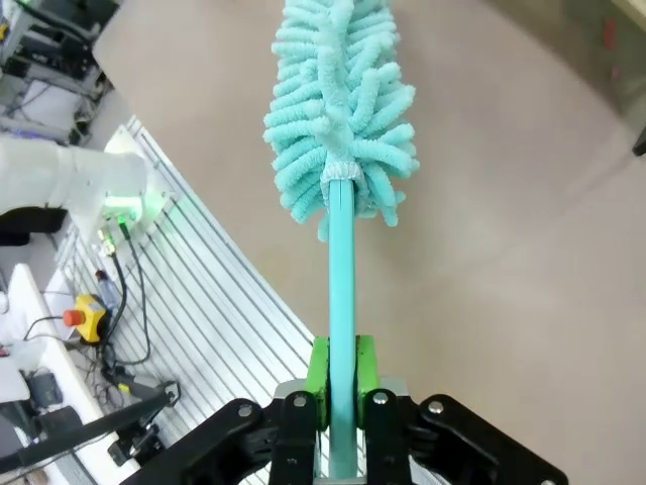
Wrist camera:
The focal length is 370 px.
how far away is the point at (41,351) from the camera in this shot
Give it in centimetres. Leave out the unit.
63.9
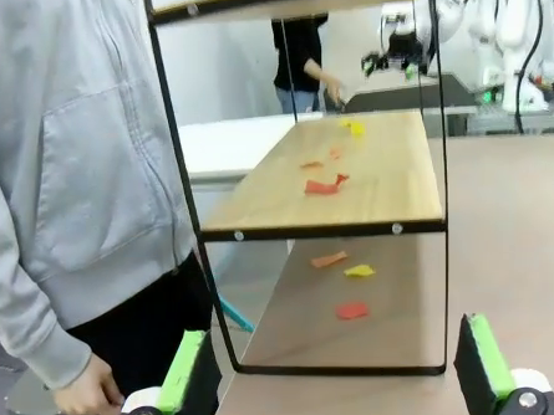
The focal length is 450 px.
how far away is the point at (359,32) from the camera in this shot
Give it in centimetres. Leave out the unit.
320.5
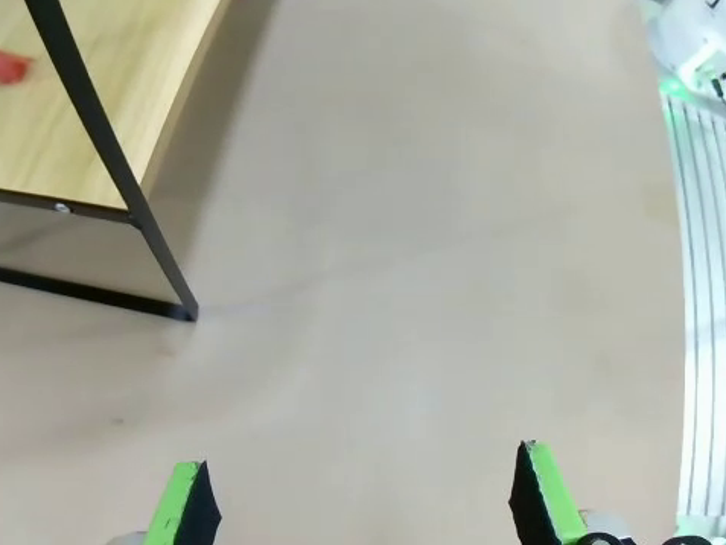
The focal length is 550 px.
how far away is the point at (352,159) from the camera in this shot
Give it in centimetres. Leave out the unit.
43.0
